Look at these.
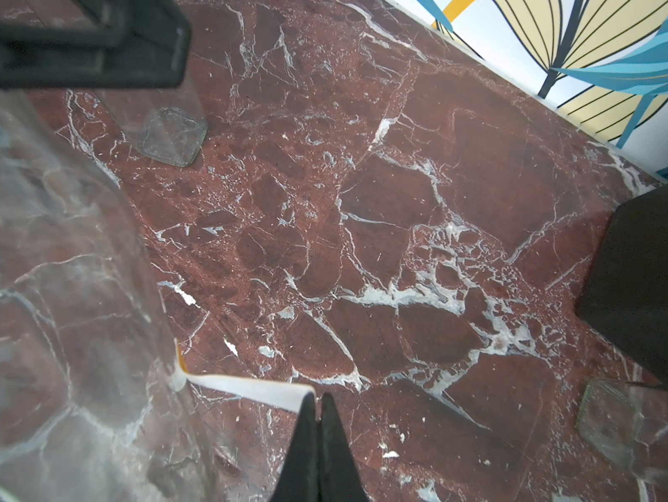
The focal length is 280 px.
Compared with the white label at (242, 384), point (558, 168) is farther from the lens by 5 in.
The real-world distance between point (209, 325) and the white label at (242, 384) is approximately 2 in.
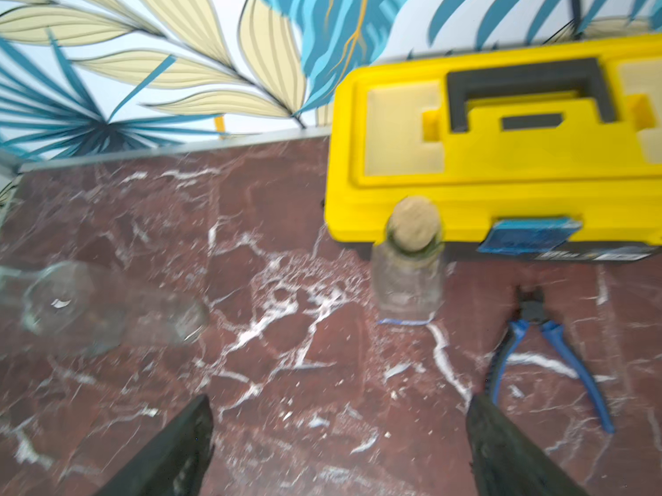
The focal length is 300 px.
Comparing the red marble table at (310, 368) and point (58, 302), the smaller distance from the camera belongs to point (58, 302).
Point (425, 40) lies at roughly 16 in from the camera.
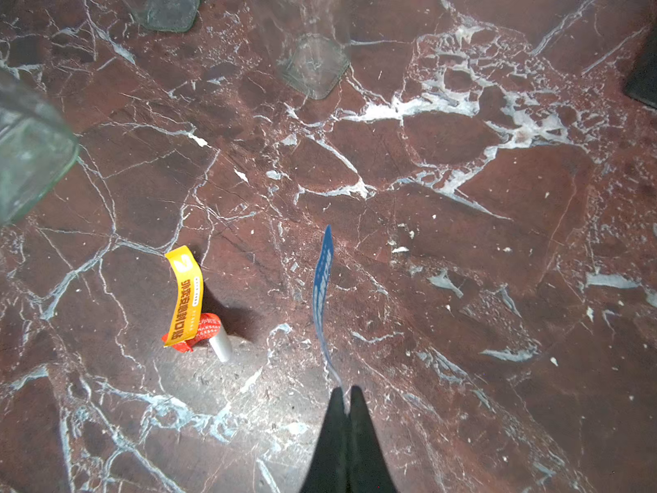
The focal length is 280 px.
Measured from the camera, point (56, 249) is 10 in away.
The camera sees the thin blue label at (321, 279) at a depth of 8 in.
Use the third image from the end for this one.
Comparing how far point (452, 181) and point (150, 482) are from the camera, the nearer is point (150, 482).
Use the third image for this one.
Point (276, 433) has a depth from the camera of 8 in.
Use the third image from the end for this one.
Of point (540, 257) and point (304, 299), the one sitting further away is point (540, 257).
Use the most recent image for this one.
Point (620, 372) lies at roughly 7 in from the camera.
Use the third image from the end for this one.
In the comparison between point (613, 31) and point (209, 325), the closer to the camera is point (209, 325).
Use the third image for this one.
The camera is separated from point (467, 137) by 9 in.
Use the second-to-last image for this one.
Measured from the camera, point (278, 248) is 18 in away.
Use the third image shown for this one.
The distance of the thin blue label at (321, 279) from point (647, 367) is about 9 in.
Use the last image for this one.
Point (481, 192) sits 8 in from the camera.
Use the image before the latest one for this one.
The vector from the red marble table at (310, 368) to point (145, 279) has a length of 12 in.
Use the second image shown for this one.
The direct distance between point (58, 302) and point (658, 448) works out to 23 in.
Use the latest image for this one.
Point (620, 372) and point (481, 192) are 6 in apart.
